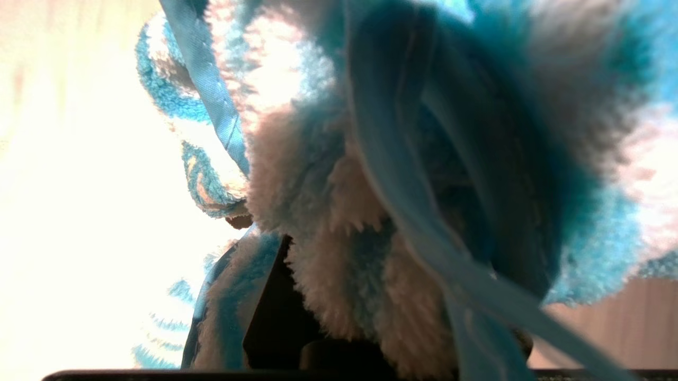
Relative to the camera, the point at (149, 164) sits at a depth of 21 centimeters.
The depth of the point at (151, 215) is 21 centimeters.
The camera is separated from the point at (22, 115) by 20 centimeters.
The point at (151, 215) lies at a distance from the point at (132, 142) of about 5 centimeters.
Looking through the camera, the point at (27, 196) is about 20 centimeters away.
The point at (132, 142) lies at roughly 21 centimeters from the camera.
